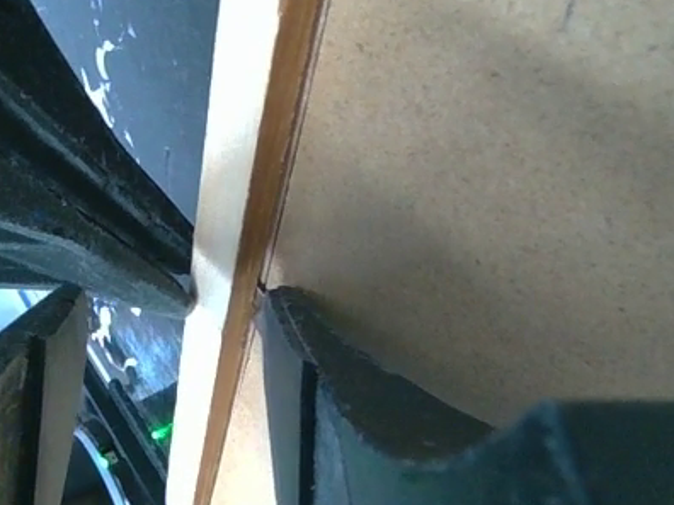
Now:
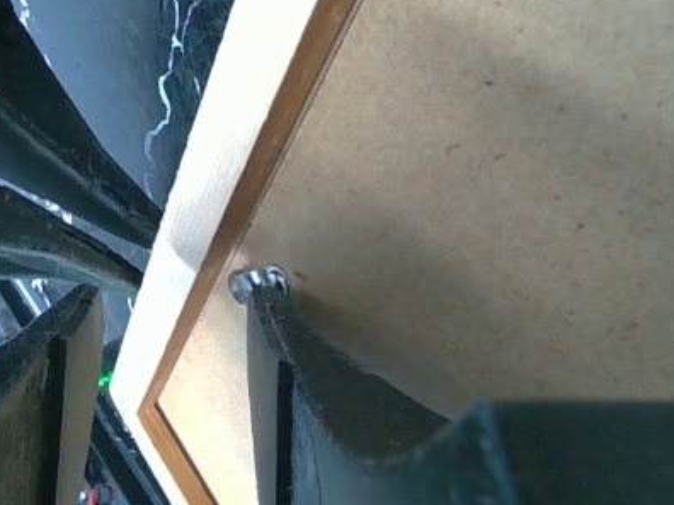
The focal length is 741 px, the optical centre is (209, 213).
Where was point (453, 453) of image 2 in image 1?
on the gripper
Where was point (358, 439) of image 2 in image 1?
on the gripper
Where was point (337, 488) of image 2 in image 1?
on the gripper
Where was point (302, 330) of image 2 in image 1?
on the gripper
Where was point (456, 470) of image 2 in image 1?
on the gripper
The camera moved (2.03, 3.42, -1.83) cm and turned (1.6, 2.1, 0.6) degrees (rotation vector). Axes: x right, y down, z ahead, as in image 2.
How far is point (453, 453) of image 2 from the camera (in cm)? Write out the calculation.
Match in image 1: it moves with the camera, so can't triangulate
Depth ≈ 3.9 cm
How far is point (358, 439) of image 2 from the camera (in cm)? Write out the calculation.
Match in image 1: it moves with the camera, so can't triangulate
Depth ≈ 6.8 cm
